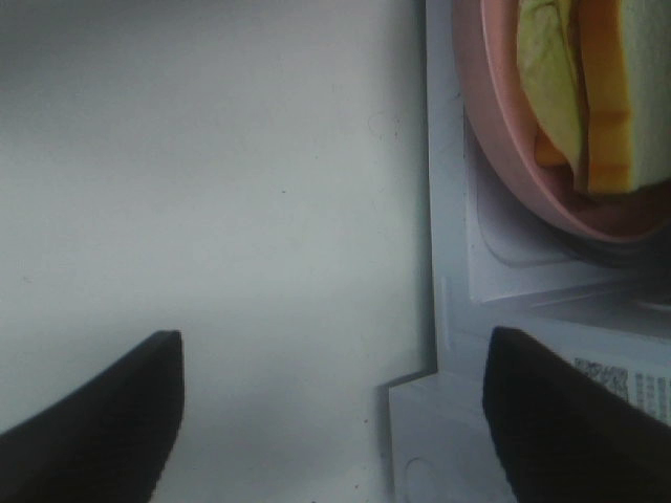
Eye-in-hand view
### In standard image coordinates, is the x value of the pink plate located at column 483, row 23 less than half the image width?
No.

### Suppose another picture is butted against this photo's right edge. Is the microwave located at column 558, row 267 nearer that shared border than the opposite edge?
Yes.

